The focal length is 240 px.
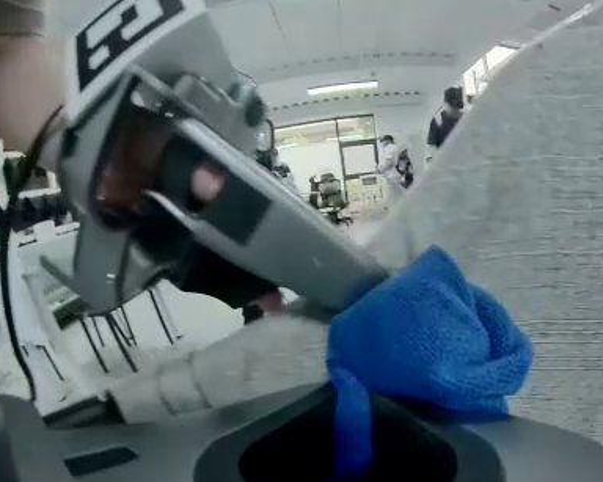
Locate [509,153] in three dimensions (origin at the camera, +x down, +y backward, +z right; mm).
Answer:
(-51, -92, 105)

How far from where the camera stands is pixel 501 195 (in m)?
0.093

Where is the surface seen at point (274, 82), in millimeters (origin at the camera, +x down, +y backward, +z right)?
(-2649, -3746, -549)

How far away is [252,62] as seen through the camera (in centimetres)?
330.2

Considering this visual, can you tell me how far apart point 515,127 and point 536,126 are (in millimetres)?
14

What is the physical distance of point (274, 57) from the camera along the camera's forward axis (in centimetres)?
326.3

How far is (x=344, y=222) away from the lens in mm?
5373

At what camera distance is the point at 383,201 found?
5168 millimetres

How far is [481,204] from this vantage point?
97 mm

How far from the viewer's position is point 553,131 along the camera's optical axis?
81 mm

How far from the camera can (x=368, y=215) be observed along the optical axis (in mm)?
5327

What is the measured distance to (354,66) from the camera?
11.317 ft

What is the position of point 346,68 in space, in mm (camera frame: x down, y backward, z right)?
(-2854, -3477, 601)

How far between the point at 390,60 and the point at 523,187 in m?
4.556
